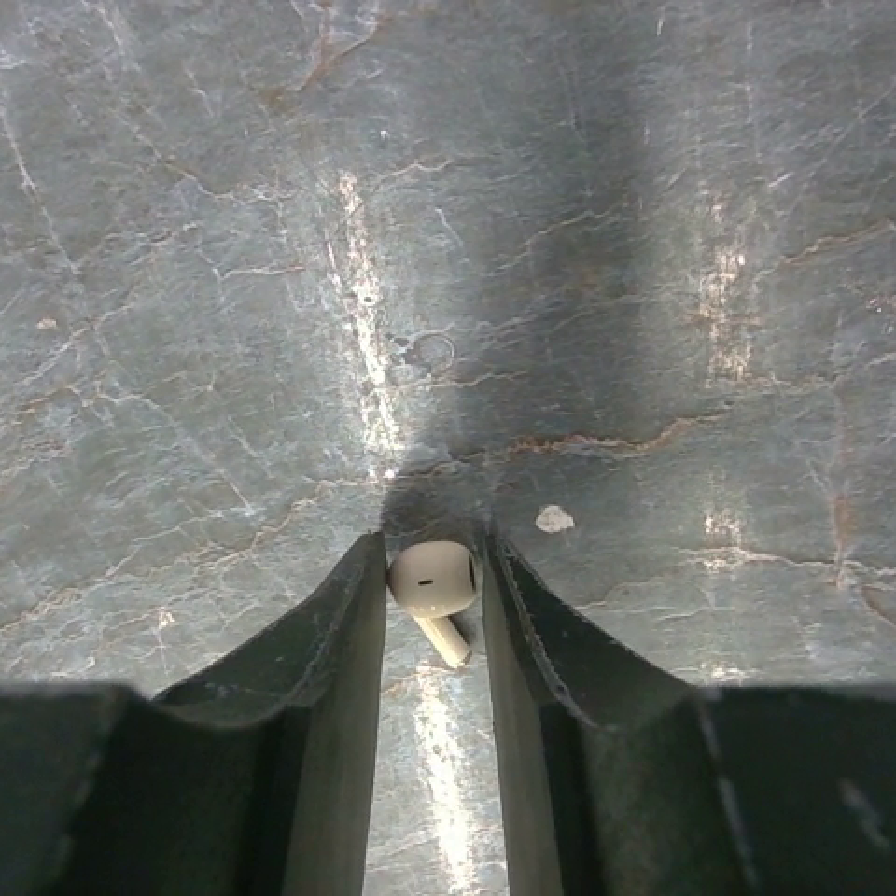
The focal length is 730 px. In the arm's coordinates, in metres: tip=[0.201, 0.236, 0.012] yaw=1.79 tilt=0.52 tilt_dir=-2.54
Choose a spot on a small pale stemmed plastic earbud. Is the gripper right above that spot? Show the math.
Small pale stemmed plastic earbud: pixel (434, 574)
Where the gripper would land: (435, 551)
Error right in the picture ≈ 0.000 m
Error up in the picture ≈ -0.003 m
Picture right, in the arm's axes = (cos(yaw), sin(yaw)) = (cos(1.79), sin(1.79)) = (-0.217, 0.976)
Picture up, in the arm's axes = (-sin(yaw), cos(yaw)) = (-0.976, -0.217)
Move = error right · picture right + error up · picture up = 0.000 · (-0.217, 0.976) + (-0.003) · (-0.976, -0.217) = (0.003, 0.001) m
New position = tip + move = (0.201, 0.236) + (0.003, 0.001) = (0.204, 0.237) m
Distance to move = √(0.003² + 0.001²) = 0.003 m
Lined up (within 0.02 m)? 0.003 < 0.02, so yes
